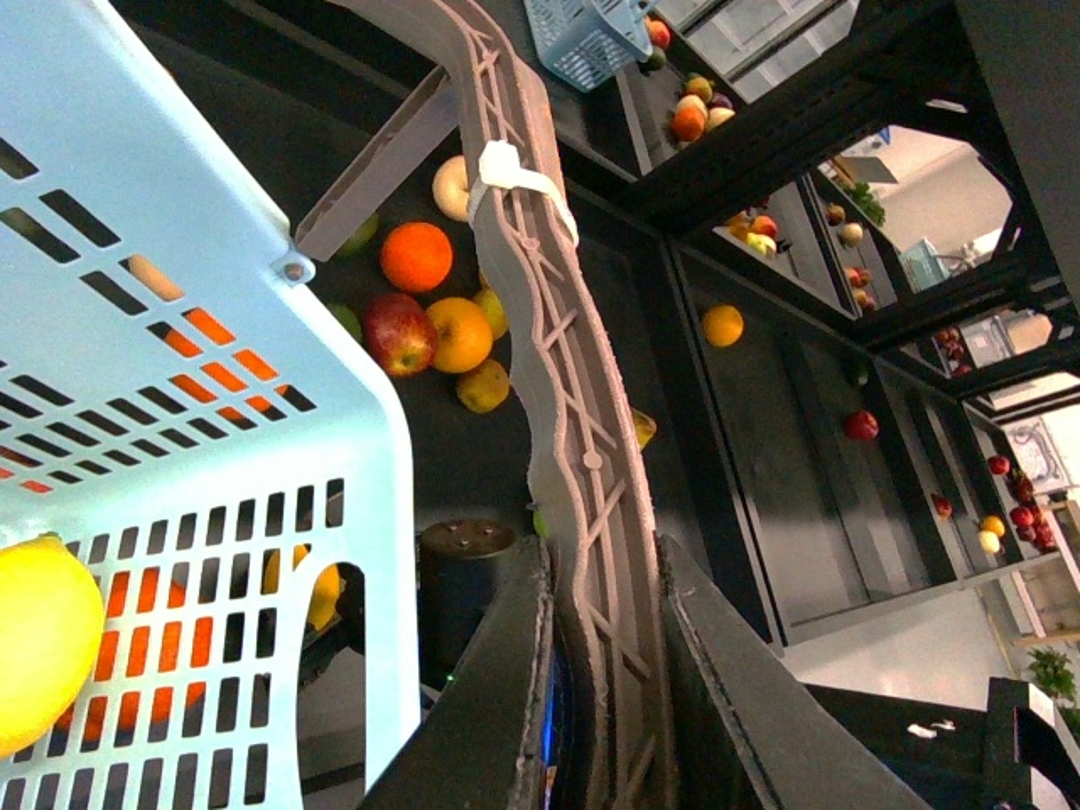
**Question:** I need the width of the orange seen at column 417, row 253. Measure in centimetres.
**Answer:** 7.6 cm or so.

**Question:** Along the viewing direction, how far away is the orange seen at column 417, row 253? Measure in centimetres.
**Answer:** About 71.9 cm.

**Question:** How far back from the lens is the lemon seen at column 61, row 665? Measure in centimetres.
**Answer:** Depth: 26.3 cm.

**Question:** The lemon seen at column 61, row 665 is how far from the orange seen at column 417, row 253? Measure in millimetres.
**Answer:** Somewhere around 533 mm.

